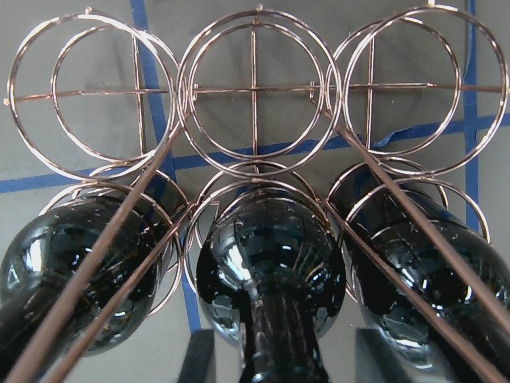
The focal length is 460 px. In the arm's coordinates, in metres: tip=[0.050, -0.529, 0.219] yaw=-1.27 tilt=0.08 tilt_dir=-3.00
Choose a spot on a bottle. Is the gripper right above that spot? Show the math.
Bottle: pixel (271, 273)
Going straight down, the gripper lands at: (285, 354)
Error right in the picture ~ -0.003 m
Error up in the picture ~ 0.011 m
Picture right, in the arm's axes = (cos(yaw), sin(yaw)) = (cos(-1.27), sin(-1.27)) = (0.296, -0.955)
Picture up, in the arm's axes = (-sin(yaw), cos(yaw)) = (0.955, 0.296)
Move = error right * picture right + error up * picture up = -0.003 * (0.296, -0.955) + 0.011 * (0.955, 0.296) = (0.010, 0.006) m
Goal = tip + move = (0.050, -0.529) + (0.010, 0.006) = (0.060, -0.523) m
Length of the move = sqrt(0.010**2 + 0.006**2) = 0.012 m
Lined up (within 0.02 m)? 0.012 < 0.02, so yes
